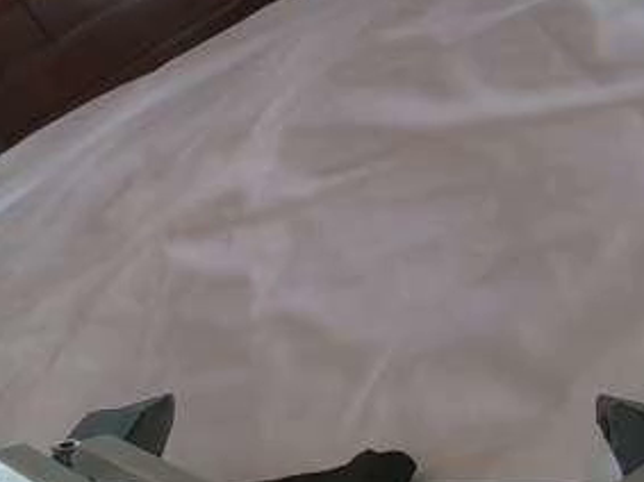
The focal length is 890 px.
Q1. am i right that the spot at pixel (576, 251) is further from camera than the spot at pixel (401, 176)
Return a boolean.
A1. false

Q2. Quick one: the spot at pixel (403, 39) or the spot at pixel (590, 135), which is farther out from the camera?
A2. In this photo, of the spot at pixel (590, 135) and the spot at pixel (403, 39), the more distant one is the spot at pixel (403, 39).

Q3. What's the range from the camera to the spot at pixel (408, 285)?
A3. Judging by eye, the spot at pixel (408, 285) is 18.7 inches from the camera.

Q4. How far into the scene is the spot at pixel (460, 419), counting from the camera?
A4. The spot at pixel (460, 419) sits 14.9 inches from the camera.

